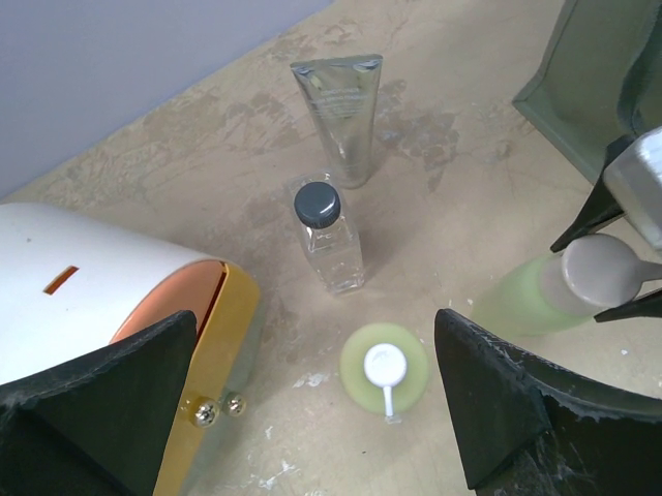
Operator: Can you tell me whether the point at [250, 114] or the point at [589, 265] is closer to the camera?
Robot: The point at [589, 265]
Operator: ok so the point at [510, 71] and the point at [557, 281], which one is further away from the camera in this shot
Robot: The point at [510, 71]
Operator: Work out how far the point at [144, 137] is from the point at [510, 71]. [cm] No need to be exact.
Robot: About 51 centimetres
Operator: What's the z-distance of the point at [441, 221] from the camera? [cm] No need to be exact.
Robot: About 48 centimetres
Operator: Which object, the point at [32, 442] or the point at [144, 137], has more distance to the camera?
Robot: The point at [144, 137]
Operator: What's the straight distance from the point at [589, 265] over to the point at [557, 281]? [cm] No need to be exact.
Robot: About 2 centimetres
